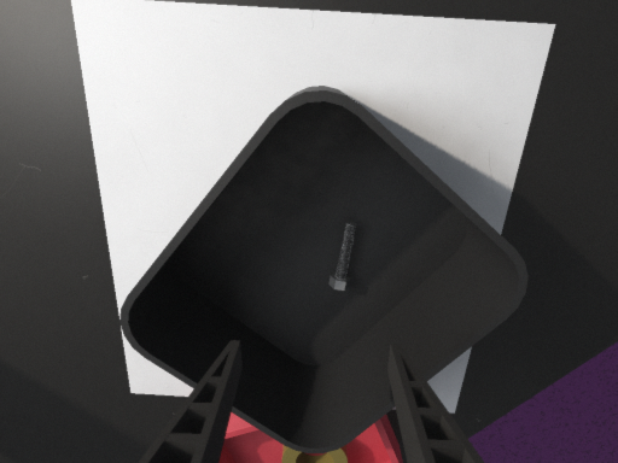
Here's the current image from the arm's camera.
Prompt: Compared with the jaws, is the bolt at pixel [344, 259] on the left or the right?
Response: right

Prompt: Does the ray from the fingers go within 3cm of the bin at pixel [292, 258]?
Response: yes

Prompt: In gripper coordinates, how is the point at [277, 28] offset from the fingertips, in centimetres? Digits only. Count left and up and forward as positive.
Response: [+2.4, +13.7, +11.7]

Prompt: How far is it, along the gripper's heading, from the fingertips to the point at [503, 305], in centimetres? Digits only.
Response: 4.2

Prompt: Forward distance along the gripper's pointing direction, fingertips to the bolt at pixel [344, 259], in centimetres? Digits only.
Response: 10.4

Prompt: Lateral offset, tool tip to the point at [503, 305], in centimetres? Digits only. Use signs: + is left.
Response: -9.9

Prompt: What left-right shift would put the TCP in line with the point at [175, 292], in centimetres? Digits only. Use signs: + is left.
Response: +9.7

